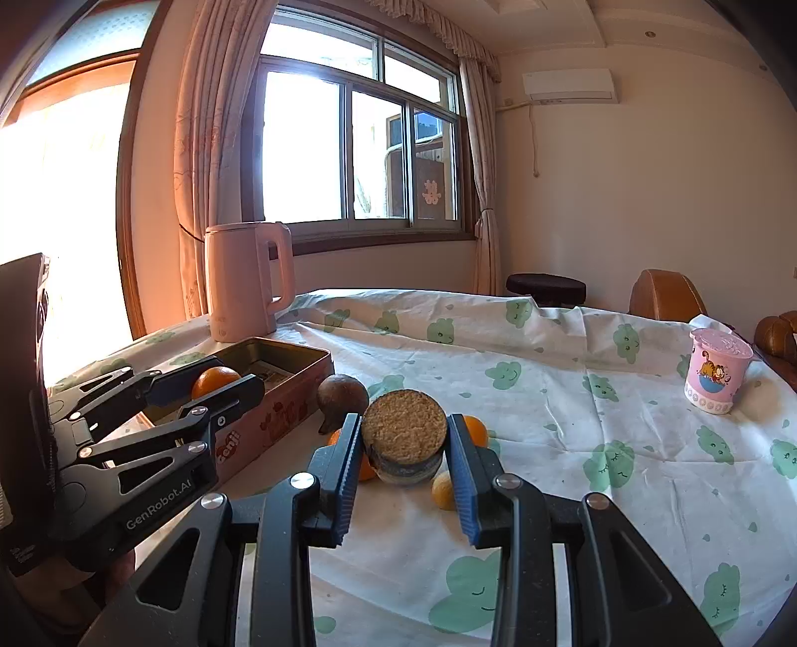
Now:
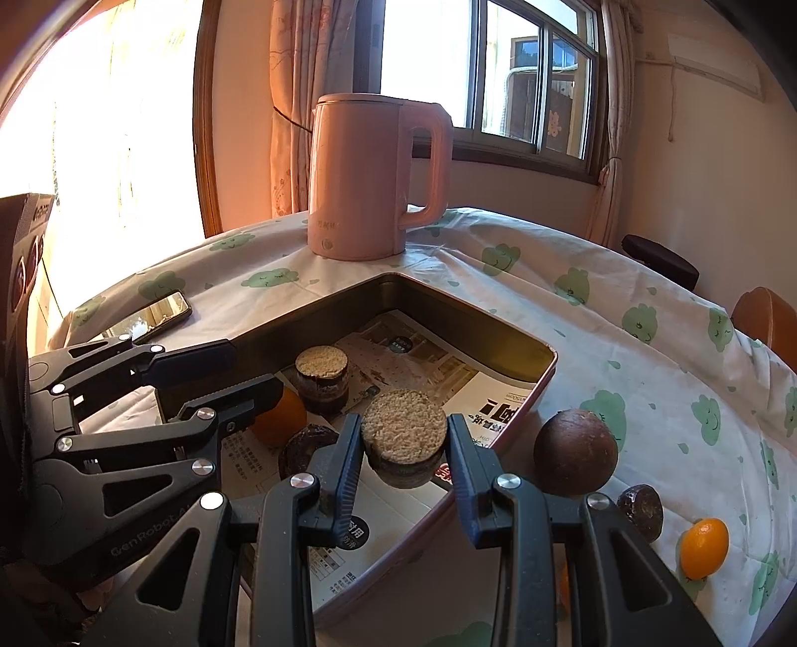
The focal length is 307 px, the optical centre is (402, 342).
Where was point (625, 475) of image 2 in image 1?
hidden
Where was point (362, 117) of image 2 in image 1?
[233, 241]
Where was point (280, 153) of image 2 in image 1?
[187, 266]
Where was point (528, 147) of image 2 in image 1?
[402, 222]
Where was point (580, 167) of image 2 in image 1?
[456, 228]
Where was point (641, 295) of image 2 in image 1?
[440, 313]
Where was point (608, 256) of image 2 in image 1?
[416, 294]
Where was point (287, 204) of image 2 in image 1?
[197, 311]
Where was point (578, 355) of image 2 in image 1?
[378, 362]
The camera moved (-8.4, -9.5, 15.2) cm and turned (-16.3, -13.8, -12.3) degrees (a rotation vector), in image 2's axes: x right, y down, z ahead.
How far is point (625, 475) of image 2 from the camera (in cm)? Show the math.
In image 1: hidden, so can't triangulate
Estimated depth ≈ 14.5 cm
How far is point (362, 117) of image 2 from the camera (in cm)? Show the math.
In image 1: (233, 241)
Lens distortion: too large to triangulate
Estimated depth ≈ 27.3 cm
